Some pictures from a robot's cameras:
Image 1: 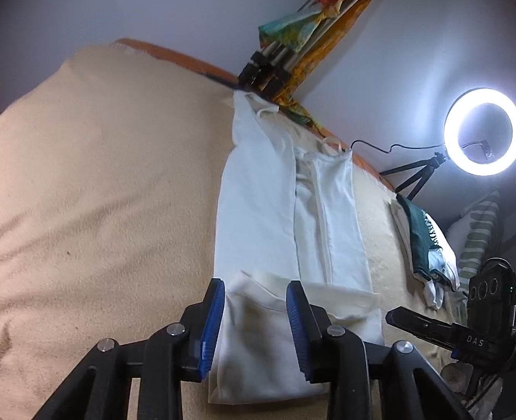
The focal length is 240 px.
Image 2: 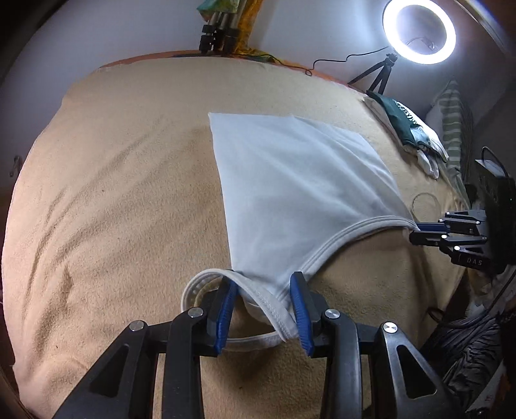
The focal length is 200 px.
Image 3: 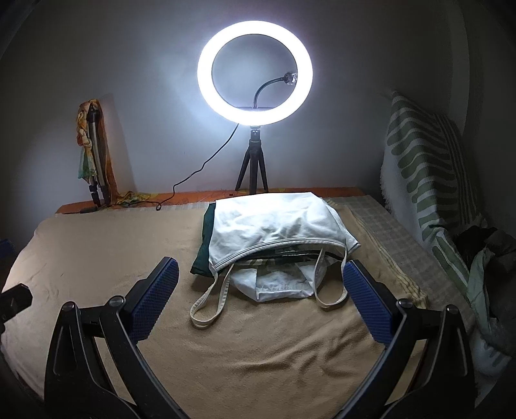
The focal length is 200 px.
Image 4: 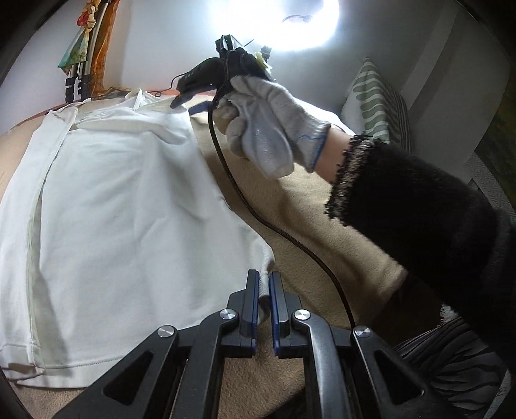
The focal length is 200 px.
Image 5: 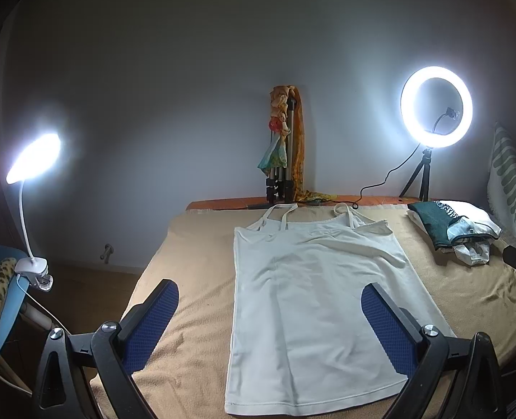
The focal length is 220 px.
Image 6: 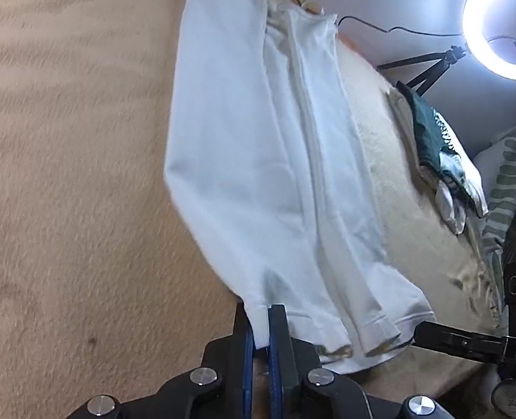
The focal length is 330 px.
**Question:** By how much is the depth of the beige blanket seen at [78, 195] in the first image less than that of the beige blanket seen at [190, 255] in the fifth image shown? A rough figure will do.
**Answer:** 0.33 m.

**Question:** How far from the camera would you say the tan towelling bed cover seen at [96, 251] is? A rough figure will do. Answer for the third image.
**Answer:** Roughly 0.35 m.

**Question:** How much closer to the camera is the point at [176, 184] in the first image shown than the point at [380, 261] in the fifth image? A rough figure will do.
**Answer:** 0.20 m.

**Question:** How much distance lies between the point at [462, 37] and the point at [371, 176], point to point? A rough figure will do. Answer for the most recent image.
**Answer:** Roughly 0.57 m.

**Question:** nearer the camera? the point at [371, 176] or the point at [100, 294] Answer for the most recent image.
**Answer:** The point at [100, 294].

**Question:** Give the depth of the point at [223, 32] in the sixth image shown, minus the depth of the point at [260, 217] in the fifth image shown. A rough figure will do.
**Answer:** -0.35 m.

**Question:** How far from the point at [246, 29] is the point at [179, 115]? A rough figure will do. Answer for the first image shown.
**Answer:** Roughly 0.27 m.

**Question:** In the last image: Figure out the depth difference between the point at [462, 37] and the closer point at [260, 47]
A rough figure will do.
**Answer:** Roughly 0.30 m.

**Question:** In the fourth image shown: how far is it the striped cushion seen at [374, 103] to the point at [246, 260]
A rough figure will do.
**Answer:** Roughly 0.94 m.

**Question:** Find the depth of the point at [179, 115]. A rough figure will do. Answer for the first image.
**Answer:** Roughly 0.26 m.

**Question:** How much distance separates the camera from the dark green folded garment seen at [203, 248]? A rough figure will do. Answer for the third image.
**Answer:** Roughly 0.35 m.

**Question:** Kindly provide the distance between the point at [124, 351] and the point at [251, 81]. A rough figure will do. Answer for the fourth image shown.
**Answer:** Roughly 0.30 m.

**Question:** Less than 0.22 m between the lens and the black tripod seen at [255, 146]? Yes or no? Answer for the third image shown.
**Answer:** No.

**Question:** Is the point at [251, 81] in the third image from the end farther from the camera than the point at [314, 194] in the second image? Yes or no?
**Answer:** Yes.

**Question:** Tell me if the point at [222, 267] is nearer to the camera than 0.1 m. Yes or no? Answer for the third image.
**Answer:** No.

